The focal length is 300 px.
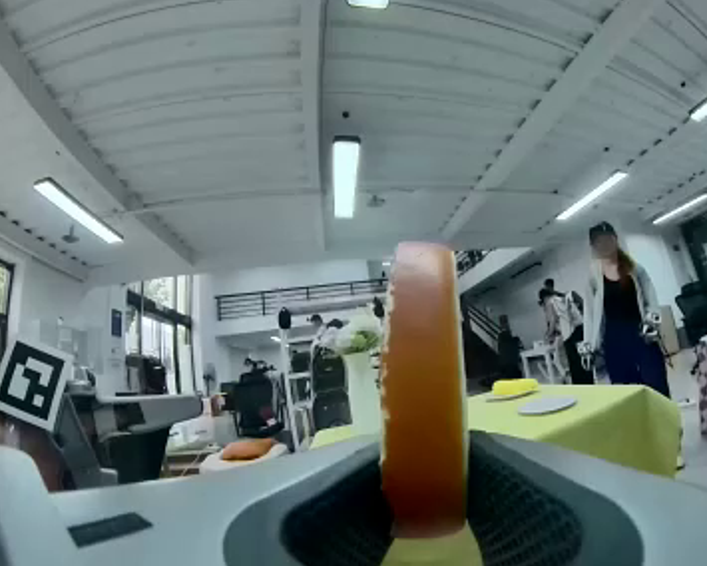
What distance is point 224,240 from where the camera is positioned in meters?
4.191

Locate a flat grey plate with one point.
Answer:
(544,407)

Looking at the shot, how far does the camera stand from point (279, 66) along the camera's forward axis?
184.1 cm

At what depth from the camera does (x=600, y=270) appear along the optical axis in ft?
4.808

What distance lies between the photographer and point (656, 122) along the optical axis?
2009mm

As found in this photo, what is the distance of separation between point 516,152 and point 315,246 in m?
3.100

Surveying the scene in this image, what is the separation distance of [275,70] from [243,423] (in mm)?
3792

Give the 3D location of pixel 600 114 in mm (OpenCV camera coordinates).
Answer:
(2358, -1755, 2105)

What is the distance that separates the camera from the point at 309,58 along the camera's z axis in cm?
162.6

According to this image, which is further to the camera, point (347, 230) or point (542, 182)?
point (347, 230)

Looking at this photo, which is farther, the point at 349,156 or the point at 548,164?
the point at 548,164

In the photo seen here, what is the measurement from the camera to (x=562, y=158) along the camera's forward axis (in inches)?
112.21

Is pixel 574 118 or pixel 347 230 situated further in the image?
pixel 347 230

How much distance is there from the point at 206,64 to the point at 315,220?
2.118m

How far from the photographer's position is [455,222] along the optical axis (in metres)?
4.268

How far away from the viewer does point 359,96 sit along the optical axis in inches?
85.51

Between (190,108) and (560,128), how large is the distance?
335.2 centimetres

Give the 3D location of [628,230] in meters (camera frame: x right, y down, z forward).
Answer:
(4.897, -1.015, 3.942)
